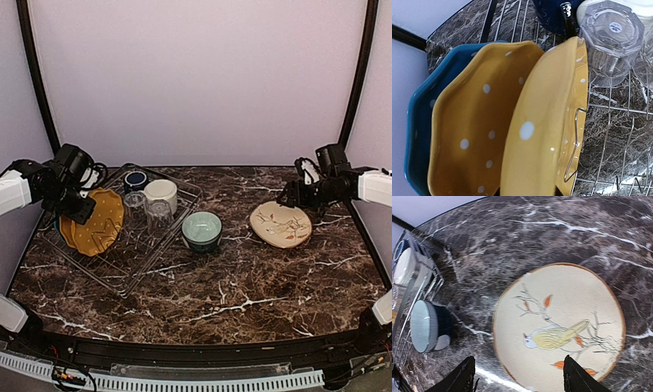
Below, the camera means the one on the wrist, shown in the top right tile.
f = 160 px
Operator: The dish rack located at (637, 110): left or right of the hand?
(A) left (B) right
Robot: B
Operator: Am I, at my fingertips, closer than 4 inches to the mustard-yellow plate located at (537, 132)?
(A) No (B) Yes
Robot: B
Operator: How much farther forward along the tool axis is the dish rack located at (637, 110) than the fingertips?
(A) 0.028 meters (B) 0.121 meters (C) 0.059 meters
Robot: B
